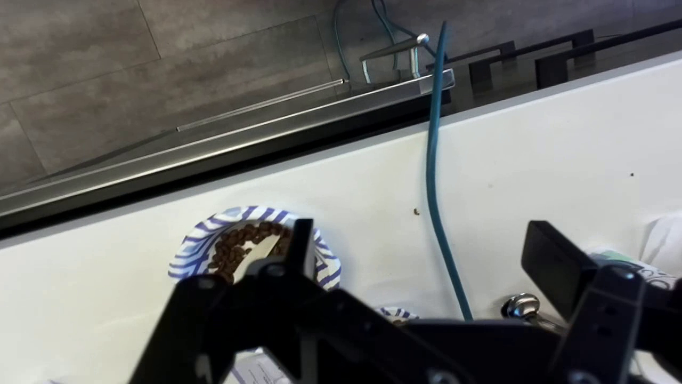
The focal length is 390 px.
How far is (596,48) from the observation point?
1.535 ft

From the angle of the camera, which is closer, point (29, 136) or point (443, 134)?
point (443, 134)

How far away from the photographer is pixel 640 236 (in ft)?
1.328

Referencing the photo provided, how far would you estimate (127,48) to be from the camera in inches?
44.59

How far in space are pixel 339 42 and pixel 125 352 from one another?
3.213 feet

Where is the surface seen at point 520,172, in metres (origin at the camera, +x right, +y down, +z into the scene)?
(0.170, -0.020, 0.375)

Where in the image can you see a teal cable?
(431, 186)

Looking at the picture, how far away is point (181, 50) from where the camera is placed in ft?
3.738

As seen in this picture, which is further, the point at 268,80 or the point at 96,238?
the point at 268,80

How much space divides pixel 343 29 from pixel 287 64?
0.638 ft

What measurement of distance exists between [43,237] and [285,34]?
0.924 metres

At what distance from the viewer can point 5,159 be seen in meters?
1.216

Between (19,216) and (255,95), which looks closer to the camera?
(19,216)

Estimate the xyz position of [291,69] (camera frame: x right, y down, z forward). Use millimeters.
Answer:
(-157, -369, 1165)

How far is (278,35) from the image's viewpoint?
1.135 metres

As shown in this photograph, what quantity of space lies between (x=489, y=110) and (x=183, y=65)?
1.042 meters

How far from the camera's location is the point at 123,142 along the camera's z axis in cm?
121.4

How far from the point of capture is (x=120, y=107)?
1182 mm
